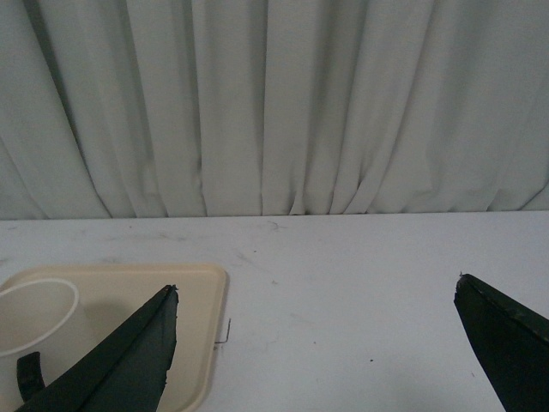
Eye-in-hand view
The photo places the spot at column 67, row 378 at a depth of 64 millimetres.
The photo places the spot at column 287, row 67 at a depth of 467 millimetres.
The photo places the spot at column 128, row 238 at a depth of 587 millimetres.
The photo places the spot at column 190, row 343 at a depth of 396 millimetres.
